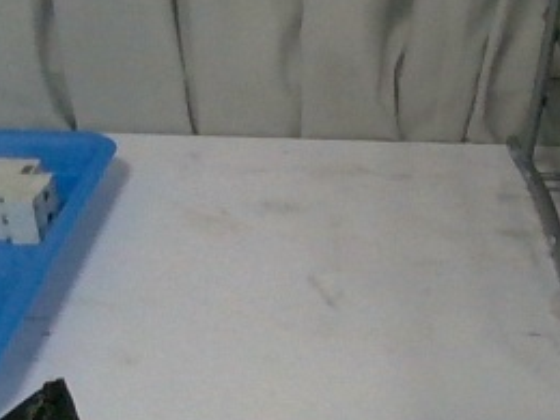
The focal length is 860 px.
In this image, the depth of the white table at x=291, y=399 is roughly 0.487 metres.
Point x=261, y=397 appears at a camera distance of 0.490 metres.
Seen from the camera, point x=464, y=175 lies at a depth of 0.720 metres.
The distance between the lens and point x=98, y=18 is 0.718 metres.
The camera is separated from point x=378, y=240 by 0.633 metres.
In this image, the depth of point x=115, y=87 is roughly 0.761 metres.
